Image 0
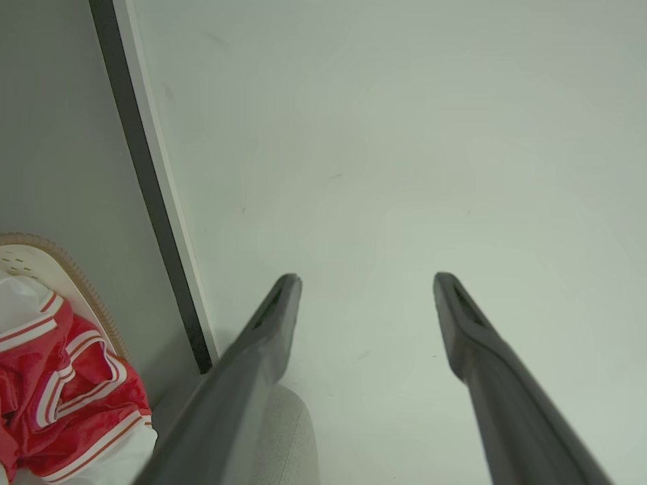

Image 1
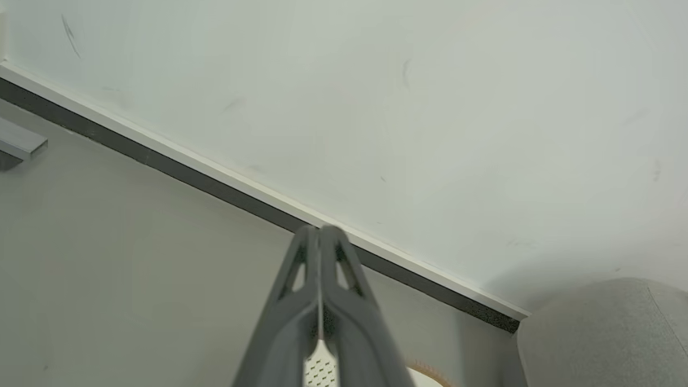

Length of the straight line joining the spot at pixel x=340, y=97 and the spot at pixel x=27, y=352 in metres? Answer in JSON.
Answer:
{"value_m": 0.533}
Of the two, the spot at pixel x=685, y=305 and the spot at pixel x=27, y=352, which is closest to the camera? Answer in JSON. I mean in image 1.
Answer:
{"value": "spot at pixel x=27, y=352"}
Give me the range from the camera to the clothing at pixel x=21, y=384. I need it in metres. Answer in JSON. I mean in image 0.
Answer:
{"value_m": 0.335}
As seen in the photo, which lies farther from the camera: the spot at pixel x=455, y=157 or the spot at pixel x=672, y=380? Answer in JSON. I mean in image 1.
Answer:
{"value": "spot at pixel x=455, y=157"}
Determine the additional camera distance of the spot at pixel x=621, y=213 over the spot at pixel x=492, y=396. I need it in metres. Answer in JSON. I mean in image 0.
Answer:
{"value_m": 0.436}
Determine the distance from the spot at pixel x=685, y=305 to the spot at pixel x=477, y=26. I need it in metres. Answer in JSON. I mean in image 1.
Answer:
{"value_m": 0.498}
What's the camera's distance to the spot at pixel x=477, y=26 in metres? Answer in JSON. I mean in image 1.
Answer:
{"value_m": 0.549}
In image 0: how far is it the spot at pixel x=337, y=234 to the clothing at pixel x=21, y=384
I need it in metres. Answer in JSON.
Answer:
{"value_m": 0.472}
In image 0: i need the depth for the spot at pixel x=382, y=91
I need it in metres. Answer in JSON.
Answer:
{"value_m": 0.508}
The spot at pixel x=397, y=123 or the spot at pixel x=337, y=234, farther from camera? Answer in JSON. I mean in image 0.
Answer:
{"value": "spot at pixel x=337, y=234"}
